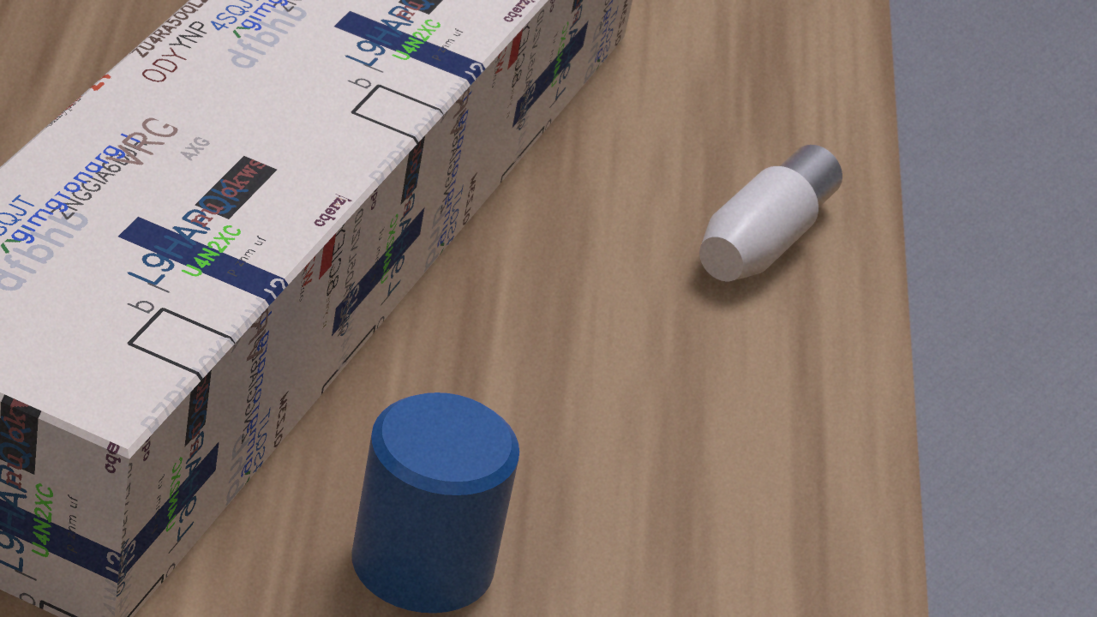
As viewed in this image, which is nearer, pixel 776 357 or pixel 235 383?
pixel 235 383

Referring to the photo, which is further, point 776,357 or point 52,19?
point 52,19

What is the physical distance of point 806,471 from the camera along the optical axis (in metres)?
0.454

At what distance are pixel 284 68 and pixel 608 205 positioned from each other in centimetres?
7.6

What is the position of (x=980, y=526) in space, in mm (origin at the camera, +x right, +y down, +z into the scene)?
(296, 149, 1887)

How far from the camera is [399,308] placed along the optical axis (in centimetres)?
46.9

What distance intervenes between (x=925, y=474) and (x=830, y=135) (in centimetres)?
141.2

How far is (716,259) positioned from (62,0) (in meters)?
0.137

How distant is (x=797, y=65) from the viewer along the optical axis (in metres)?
0.548

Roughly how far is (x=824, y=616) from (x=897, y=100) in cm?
187.8

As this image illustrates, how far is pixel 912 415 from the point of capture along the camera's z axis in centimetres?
47.0

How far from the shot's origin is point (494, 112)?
0.478 metres

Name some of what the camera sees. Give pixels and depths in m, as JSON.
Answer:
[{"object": "cylinder", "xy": [434, 502], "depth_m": 0.398}]

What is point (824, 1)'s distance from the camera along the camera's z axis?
568 millimetres

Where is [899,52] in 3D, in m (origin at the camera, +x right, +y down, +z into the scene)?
(0.298, -0.217, 2.334)

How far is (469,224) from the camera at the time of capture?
0.490 m

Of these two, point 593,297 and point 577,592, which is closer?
point 577,592

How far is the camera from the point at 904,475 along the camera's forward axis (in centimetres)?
45.7
